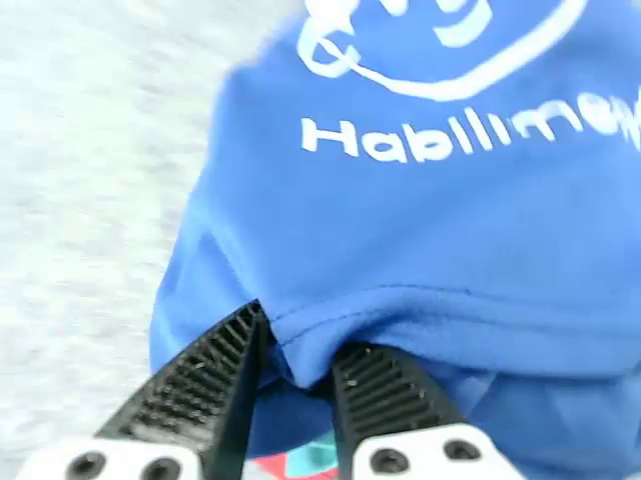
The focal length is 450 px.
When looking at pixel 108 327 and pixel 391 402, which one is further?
pixel 108 327

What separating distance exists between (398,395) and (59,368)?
0.918ft

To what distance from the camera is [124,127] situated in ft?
1.050

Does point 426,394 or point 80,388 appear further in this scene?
point 80,388

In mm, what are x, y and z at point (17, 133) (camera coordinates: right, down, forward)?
(-212, -74, 333)

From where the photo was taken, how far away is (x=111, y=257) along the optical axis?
0.305 meters

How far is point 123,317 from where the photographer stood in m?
0.297

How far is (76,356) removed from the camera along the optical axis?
298mm

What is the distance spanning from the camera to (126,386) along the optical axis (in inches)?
11.41

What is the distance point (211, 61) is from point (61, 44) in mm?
118

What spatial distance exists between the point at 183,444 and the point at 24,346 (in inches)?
11.17

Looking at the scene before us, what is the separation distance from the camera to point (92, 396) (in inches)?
11.50

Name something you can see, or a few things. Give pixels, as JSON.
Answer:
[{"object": "blue shirt", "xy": [430, 220]}]

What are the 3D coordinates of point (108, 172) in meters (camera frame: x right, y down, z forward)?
(-0.138, -0.043, 0.317)

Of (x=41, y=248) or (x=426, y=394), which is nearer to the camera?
(x=426, y=394)

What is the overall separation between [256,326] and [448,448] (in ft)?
0.189

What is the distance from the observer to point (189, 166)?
12.09 inches

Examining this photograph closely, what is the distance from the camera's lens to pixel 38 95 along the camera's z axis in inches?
13.18
